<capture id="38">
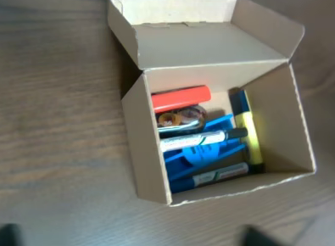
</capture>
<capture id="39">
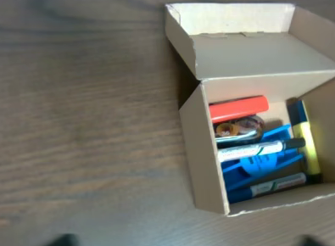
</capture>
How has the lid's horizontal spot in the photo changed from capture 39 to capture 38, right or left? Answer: Left
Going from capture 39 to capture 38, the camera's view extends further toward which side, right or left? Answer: Right
